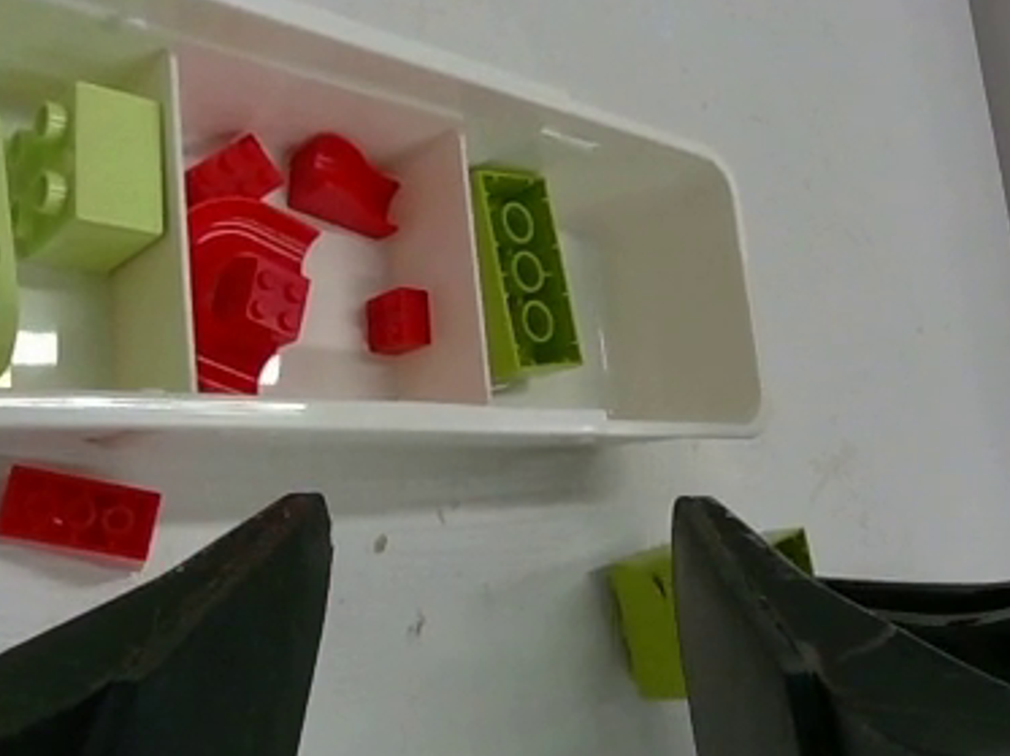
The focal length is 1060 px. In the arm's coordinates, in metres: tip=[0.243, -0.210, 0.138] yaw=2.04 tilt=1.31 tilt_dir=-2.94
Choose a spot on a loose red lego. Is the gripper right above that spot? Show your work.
Loose red lego: at (74, 516)
Going straight down, the gripper lands at: (110, 607)
Offset right in the image ≈ -0.015 m
Offset up in the image ≈ 0.018 m
Image right, in the arm's axes = (cos(yaw), sin(yaw)) = (cos(2.04), sin(2.04)) = (-0.452, 0.892)
Image up, in the arm's axes = (-sin(yaw), cos(yaw)) = (-0.892, -0.452)
Move = offset right × image right + offset up × image up = -0.015 × (-0.452, 0.892) + 0.018 × (-0.892, -0.452) = (-0.009, -0.022) m
Goal = tip + move = (0.243, -0.210) + (-0.009, -0.022) = (0.234, -0.232) m
Distance to move = √((-0.009)² + (-0.022)²) = 0.024 m
Lined up (within 0.02 m)? 0.024 ≥ 0.02, so no
